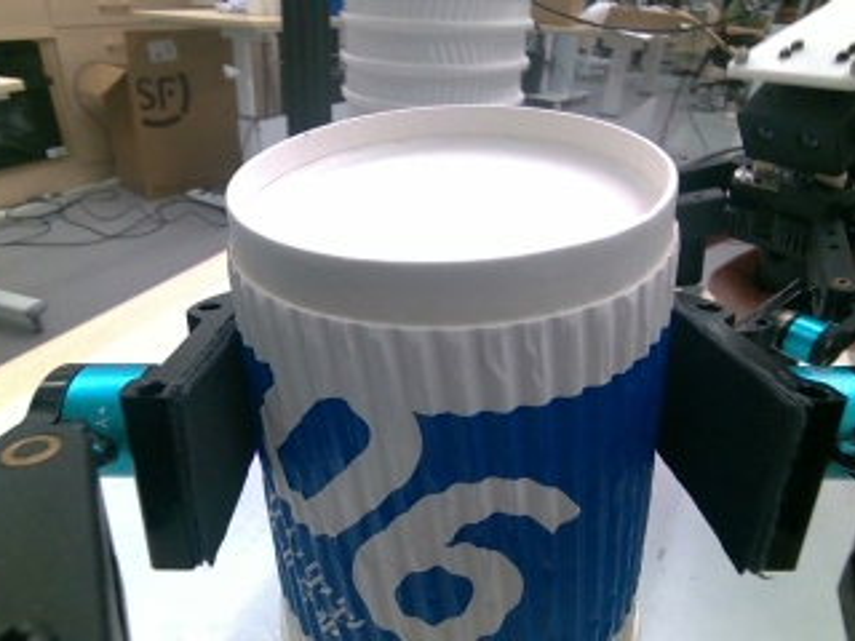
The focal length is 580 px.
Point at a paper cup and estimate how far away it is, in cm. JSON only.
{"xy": [450, 388], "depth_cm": 6.9}
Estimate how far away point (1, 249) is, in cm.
204.0
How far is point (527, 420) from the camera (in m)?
0.071
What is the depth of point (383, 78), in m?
0.227
